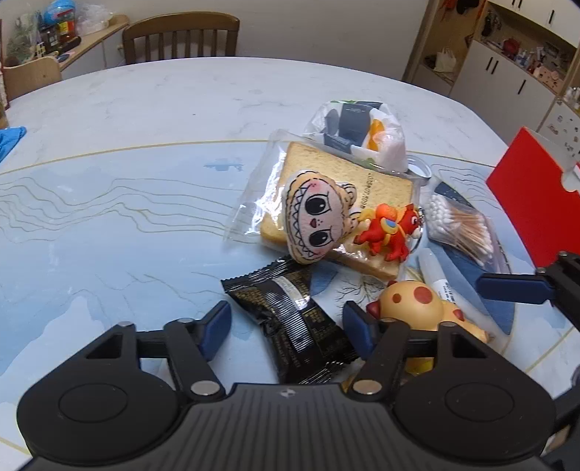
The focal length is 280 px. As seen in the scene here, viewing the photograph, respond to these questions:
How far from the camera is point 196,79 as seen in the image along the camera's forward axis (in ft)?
1.192

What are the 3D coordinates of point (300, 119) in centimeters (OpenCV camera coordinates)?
(1.3, -14.2, 31.8)

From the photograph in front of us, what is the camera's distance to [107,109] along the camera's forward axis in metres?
0.292

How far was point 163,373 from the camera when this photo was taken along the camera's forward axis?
0.133m

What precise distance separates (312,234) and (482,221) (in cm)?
20.4

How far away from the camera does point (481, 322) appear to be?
0.185 meters

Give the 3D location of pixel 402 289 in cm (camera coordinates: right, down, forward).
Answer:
(6.3, 3.0, 14.4)

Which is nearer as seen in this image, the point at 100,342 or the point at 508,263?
the point at 100,342

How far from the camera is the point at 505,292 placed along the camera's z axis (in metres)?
0.133

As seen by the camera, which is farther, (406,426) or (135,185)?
(135,185)

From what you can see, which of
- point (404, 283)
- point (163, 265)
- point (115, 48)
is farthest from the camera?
point (115, 48)

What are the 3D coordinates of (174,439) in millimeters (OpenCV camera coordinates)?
(-22, 39, 39)

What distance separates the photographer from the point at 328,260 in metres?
0.185

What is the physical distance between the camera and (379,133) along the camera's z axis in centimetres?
22.3

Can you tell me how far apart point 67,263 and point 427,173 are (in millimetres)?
366

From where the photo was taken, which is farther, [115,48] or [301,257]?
[115,48]

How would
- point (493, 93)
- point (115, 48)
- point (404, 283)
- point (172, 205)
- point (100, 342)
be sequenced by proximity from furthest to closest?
point (493, 93) > point (115, 48) > point (172, 205) > point (404, 283) > point (100, 342)

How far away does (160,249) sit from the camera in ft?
0.598

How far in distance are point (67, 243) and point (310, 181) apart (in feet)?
0.640

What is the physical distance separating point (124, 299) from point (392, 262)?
0.591ft

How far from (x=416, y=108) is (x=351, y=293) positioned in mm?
411

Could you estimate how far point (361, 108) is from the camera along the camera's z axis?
0.788ft

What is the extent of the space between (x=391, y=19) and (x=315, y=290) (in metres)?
1.316
